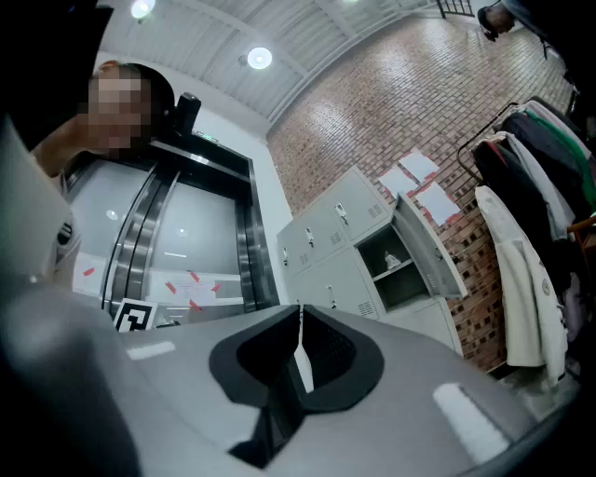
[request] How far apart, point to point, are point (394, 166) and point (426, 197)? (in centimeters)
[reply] 39.2
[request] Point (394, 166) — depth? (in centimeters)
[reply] 101.7
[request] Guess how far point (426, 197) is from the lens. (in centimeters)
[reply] 82.0
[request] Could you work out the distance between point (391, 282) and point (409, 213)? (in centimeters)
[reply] 52.2
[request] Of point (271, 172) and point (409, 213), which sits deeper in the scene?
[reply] point (271, 172)
